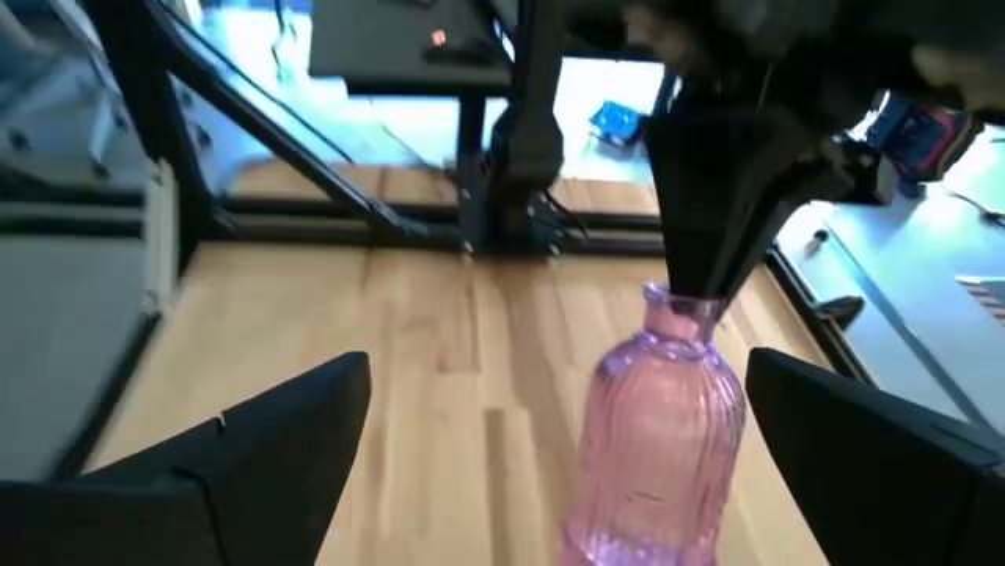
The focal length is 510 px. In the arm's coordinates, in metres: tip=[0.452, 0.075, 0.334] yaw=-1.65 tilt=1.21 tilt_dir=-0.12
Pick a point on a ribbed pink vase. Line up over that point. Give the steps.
Ribbed pink vase: at (665, 406)
Going straight down, the gripper lands: below the picture
Offset right in the picture ~ 0.049 m
Offset up in the picture ~ 0.036 m
Picture right, in the arm's axes = (cos(yaw), sin(yaw)) = (cos(-1.65), sin(-1.65)) = (-0.079, -0.997)
Picture up, in the arm's axes = (-sin(yaw), cos(yaw)) = (0.997, -0.079)
Move = offset right * picture right + offset up * picture up = 0.049 * (-0.079, -0.997) + 0.036 * (0.997, -0.079) = (0.032, -0.052) m
New position = tip + move = (0.452, 0.075) + (0.032, -0.052) = (0.484, 0.023) m
Length of the move = sqrt(0.032**2 + (-0.052)**2) = 0.061 m
Lined up before the move (within 0.02 m)? 0.061 >= 0.02, so no
